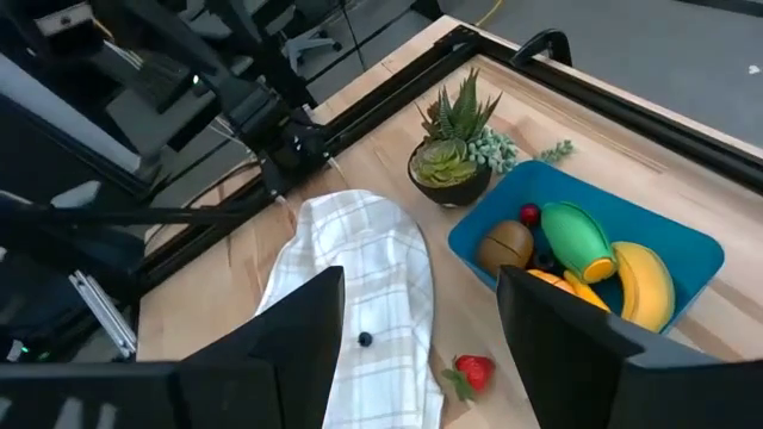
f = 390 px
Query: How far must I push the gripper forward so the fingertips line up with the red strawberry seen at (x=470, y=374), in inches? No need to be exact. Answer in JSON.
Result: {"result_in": 7}
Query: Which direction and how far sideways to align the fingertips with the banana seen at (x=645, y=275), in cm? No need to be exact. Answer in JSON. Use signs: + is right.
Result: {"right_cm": 20}
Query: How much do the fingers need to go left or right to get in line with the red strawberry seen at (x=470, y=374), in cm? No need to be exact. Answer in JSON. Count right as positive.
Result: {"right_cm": 6}
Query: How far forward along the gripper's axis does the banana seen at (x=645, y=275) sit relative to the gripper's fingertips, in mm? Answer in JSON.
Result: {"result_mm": 182}
